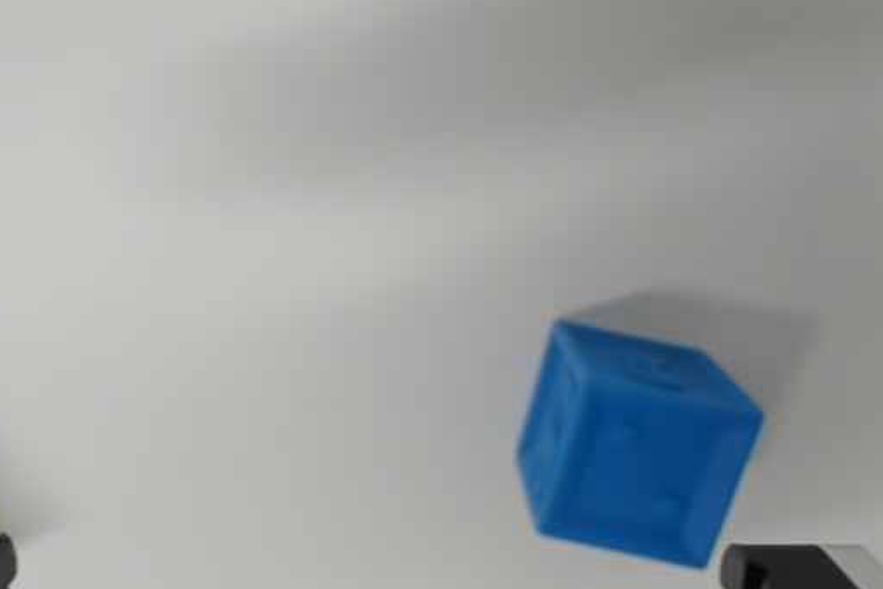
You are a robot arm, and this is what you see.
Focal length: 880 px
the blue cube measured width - 2.8 inches.
